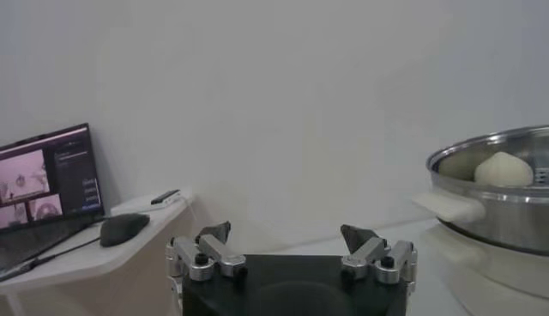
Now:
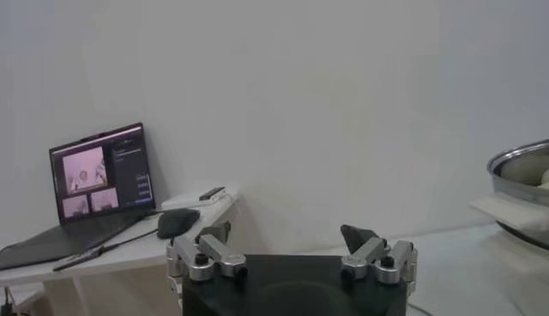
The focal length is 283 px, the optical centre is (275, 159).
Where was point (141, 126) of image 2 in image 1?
[87, 127]
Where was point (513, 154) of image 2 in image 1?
[449, 151]
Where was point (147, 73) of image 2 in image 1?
[92, 70]
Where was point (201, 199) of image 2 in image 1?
[153, 203]
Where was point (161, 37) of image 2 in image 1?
[107, 32]
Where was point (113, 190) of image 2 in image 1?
[56, 196]
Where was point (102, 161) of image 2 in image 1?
[42, 165]
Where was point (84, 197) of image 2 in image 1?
[22, 205]
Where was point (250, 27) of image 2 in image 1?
[202, 25]
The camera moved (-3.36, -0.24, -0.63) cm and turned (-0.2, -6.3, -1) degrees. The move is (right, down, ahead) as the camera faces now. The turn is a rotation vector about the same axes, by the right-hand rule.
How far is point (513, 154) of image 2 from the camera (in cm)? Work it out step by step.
In image 1: (449, 151)
Lens distortion: small
With the camera's turn undone = (449, 151) rotated by (0.2, 6.3, 1) degrees = (495, 153)
Shift in x = 495 - 513 = -18 px
Pixels from centre = 495 - 275 = 220 px
Depth = (focal length · move right - pixels from centre · move ahead) / shift = (283 · (-3.36) - 220 · (-0.63)) / (-18) = (-950.88 - (-138.6)) / (-18) = -812.28 / (-18) = 45.1 cm
